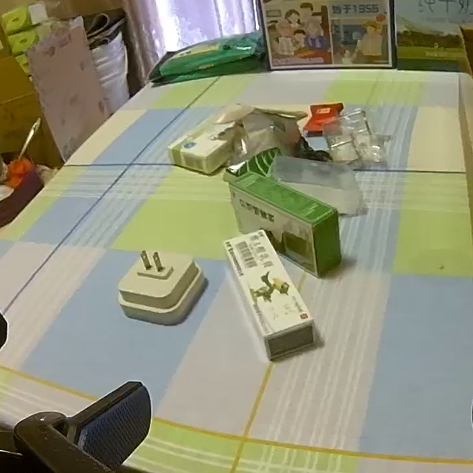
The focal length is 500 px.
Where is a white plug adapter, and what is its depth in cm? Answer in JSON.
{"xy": [160, 289], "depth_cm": 39.1}
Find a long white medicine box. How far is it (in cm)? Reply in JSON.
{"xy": [269, 296], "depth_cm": 37.4}
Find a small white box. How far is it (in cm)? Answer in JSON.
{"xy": [199, 151], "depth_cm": 57.9}
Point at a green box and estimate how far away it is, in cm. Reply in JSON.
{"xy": [285, 216], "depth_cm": 41.0}
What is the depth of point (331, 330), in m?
0.378
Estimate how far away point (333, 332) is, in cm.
37.7
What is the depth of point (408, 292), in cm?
40.0
